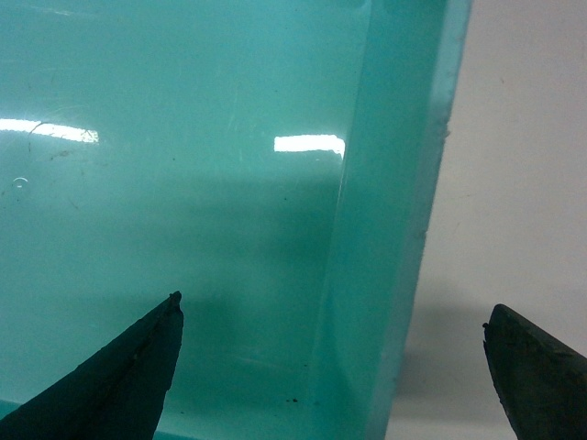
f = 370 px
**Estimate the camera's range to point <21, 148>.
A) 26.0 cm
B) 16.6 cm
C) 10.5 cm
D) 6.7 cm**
B

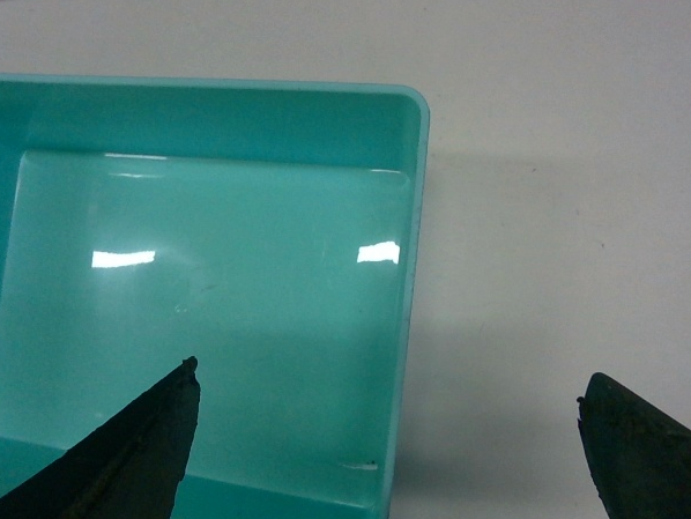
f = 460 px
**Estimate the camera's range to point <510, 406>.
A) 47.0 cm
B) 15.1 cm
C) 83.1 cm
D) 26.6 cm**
D

